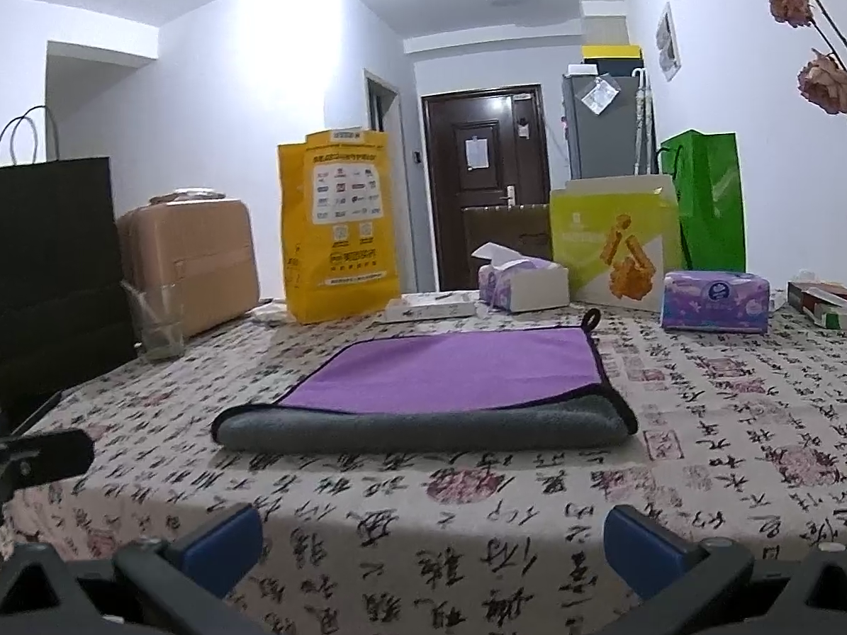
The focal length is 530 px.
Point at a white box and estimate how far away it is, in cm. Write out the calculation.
Position in the image: (514, 281)
Endpoints: (510, 311), (527, 256)
Span in the image = √((527 - 510)² + (311 - 256)²) = 58 px
Actual span ≈ 8.6 cm
Distance from the camera = focal length × actual span / span in the image = 530 × 8.6 / 58 = 78.6 cm
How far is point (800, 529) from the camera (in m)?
0.204
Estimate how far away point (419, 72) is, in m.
4.516
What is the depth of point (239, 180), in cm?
302.8
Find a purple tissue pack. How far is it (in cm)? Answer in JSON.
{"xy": [699, 300], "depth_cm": 55.3}
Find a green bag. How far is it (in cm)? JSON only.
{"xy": [703, 166], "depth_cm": 65.2}
